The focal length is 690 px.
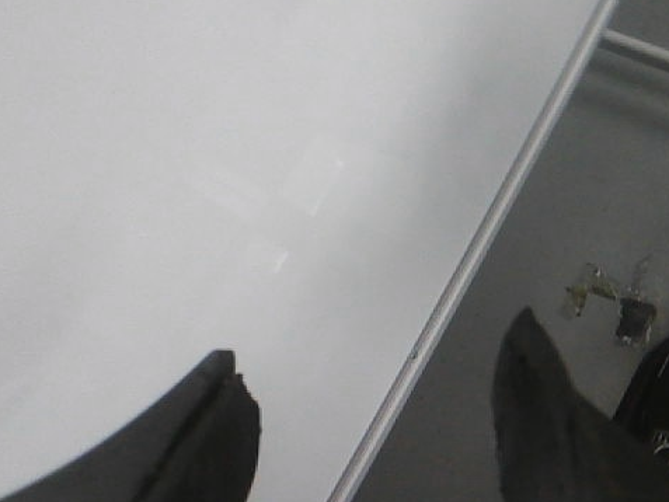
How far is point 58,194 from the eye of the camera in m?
0.288

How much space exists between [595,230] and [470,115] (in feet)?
2.488

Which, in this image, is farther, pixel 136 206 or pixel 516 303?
pixel 516 303

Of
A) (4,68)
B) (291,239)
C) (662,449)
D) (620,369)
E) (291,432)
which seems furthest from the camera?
(620,369)

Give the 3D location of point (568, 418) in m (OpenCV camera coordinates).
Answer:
(0.032, 0.023, 0.093)

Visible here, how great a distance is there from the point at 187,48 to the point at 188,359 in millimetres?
146

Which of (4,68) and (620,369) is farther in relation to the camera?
(620,369)

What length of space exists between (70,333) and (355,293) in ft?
0.507

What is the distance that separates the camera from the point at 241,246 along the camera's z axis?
0.343m

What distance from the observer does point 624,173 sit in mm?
1107

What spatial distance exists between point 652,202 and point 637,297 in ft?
0.526

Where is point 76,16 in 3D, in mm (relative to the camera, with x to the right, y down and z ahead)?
(-101, -92, 278)

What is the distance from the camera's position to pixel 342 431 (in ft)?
1.364

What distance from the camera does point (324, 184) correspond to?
36.3 cm

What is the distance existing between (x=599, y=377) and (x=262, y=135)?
85.9cm

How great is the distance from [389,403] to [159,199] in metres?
0.200

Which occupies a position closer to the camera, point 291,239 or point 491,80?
point 291,239

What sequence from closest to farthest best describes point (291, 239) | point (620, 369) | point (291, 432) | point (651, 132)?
point (291, 239) → point (291, 432) → point (620, 369) → point (651, 132)

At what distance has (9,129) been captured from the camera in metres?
0.273

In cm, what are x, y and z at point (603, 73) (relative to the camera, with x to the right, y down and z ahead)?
(46.3, -30.5, 116.1)

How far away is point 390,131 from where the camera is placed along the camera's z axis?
1.252 ft

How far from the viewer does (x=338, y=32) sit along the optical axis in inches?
13.63

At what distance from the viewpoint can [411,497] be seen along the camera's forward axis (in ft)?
3.431
